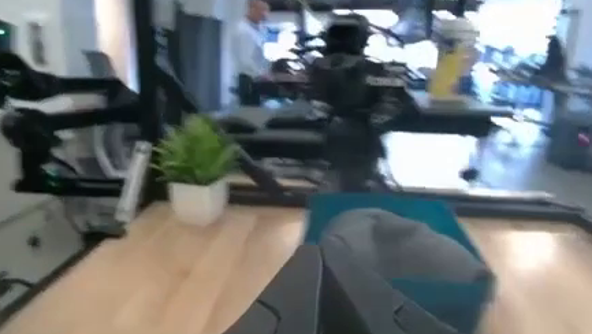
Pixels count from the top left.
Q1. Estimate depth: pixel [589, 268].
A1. 22.9 in.

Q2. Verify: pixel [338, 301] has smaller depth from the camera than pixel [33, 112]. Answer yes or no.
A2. Yes.

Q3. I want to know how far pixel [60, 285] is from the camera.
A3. 19.4 in.

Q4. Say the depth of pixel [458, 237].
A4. 19.5 in.

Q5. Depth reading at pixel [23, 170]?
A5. 31.7 in.

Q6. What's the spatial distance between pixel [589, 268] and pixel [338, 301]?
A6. 25.0 in.

